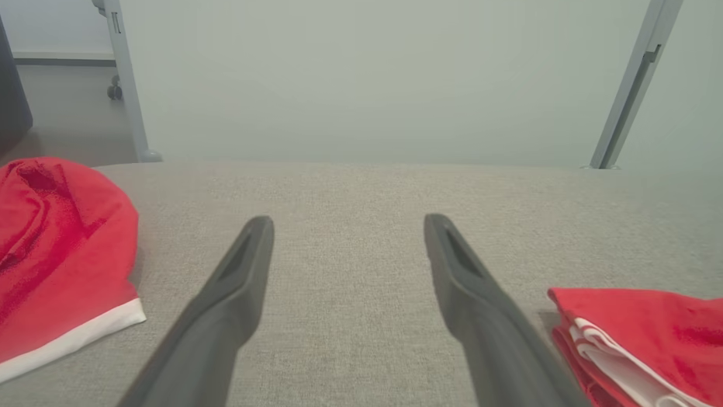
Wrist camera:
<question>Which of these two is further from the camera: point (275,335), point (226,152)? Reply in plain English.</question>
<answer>It's point (226,152).</answer>
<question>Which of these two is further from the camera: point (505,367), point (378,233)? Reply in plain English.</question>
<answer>It's point (378,233).</answer>
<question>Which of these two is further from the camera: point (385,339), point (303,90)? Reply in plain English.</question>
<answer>It's point (303,90).</answer>
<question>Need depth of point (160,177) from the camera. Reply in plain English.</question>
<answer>Around 42.9 cm.</answer>
